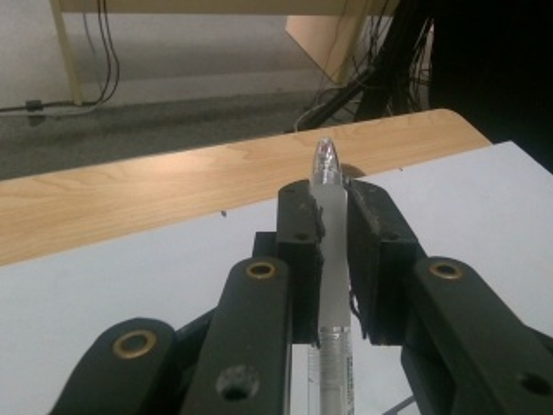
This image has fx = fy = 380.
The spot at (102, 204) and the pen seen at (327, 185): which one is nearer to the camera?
The pen seen at (327, 185)
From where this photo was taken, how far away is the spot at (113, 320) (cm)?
24 centimeters
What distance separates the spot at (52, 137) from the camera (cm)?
128 centimeters
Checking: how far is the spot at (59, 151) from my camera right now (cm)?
125 centimeters
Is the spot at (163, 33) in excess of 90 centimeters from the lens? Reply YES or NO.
YES
